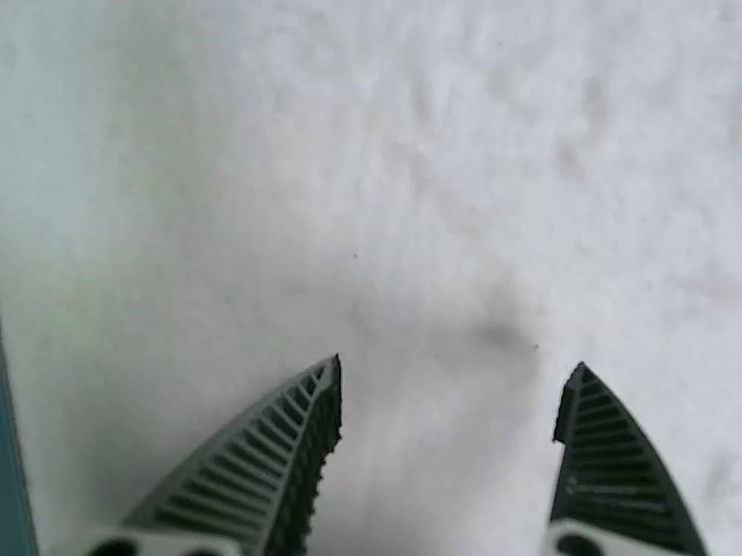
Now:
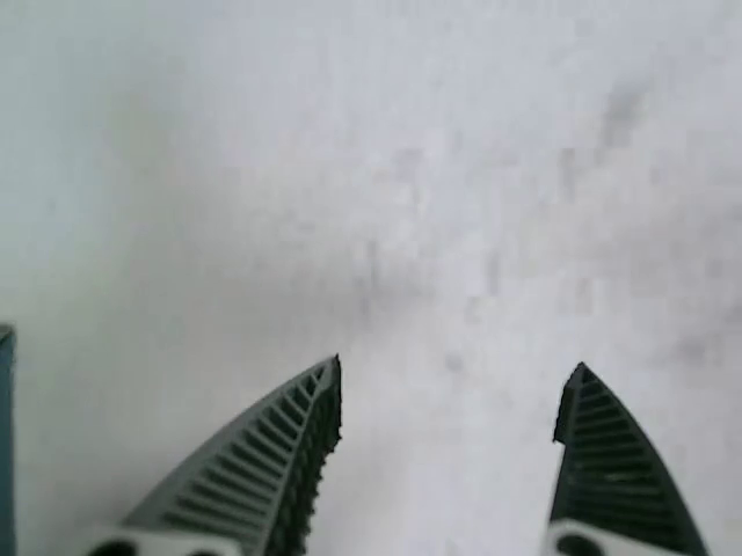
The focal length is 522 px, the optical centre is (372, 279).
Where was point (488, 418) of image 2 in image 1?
[571, 312]
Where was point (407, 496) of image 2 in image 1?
[468, 415]
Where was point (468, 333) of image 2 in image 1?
[539, 202]
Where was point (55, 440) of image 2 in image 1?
[45, 375]
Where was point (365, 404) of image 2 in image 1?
[407, 306]
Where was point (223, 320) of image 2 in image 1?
[220, 216]
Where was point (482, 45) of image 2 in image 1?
out of view
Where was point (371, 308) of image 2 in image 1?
[406, 183]
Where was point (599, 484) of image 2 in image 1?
on the gripper
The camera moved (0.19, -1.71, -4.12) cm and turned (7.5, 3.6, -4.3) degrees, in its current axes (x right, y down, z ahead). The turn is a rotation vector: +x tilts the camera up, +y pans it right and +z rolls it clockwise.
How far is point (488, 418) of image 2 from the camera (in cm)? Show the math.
Same point in image 1: (571, 312)
Lens distortion: small
With the camera's turn undone = (571, 312) rotated by (-7.5, -3.6, 4.3) degrees = (532, 394)
Disparity in x = 532 - 488 = 44 px
Pixels from centre = 532 - 372 = 160 px
Depth = (focal length * move right - pixels from centre * move ahead) / disparity = (522 * 0.19 - 160 * (-4.12)) / 44 = (99.18 - (-659.2)) / 44 = 758.38 / 44 = 17.2 cm
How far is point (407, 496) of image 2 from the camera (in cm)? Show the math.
Same point in image 1: (468, 415)
Lens distortion: small
With the camera's turn undone = (468, 415) rotated by (-7.5, -3.6, 4.3) degrees = (425, 495)
Disparity in x = 425 - 407 = 18 px
Pixels from centre = 425 - 372 = 53 px
Depth = (focal length * move right - pixels from centre * move ahead) / disparity = (522 * 0.19 - 53 * (-4.12)) / 18 = (99.18 - (-218.36)) / 18 = 317.54 / 18 = 17.6 cm
